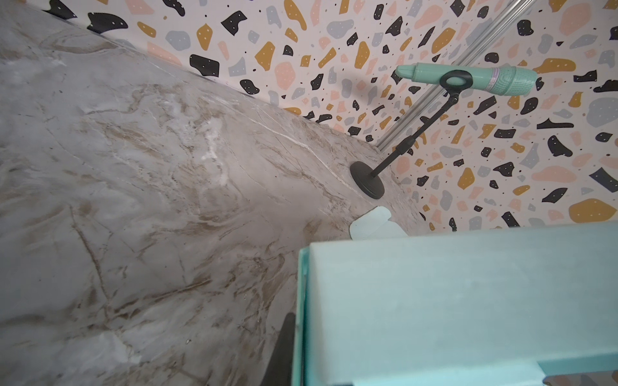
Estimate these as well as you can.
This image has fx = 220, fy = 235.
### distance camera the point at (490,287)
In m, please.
The depth of the point at (490,287) is 0.063 metres.

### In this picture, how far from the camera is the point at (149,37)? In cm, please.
From the viewpoint of this photo, the point at (149,37) is 38.0 centimetres away.

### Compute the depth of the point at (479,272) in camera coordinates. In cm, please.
In this image, the depth of the point at (479,272) is roughly 6.6 centimetres.

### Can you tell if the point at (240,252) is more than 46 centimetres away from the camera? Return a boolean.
False

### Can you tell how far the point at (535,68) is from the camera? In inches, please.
From where the picture was taken, the point at (535,68) is about 22.9 inches away.

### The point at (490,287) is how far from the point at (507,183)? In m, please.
Straight-line distance, the point at (507,183) to the point at (490,287): 0.759 metres.

